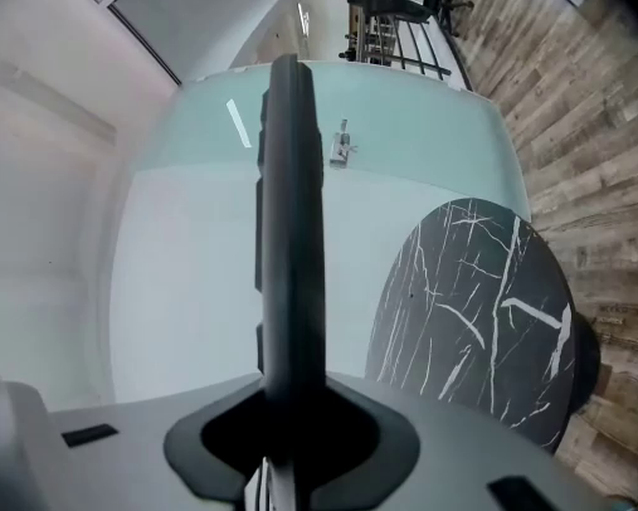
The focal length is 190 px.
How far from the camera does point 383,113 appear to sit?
0.823 metres

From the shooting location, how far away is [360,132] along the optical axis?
808mm

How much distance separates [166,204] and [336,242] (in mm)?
1052

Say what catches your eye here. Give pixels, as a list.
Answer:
- table (478, 314)

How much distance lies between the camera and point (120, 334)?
0.870 metres

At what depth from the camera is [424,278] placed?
18.85 inches

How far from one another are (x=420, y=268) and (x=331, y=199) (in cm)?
52.6

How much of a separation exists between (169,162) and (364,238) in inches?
51.25

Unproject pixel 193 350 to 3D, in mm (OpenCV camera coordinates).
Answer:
(-701, 525, 840)

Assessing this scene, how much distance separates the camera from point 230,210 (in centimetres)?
92.9

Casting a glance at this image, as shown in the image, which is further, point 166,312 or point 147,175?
point 147,175

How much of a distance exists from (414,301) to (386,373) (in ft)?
0.821

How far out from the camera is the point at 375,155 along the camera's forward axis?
790 millimetres

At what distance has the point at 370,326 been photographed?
2.695ft

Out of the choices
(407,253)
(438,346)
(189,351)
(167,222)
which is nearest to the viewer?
(438,346)

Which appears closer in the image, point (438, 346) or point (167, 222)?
point (438, 346)

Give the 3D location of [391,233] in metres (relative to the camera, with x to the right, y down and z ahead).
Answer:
(0.329, -0.102, 0.850)

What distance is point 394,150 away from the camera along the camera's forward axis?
2.598 ft
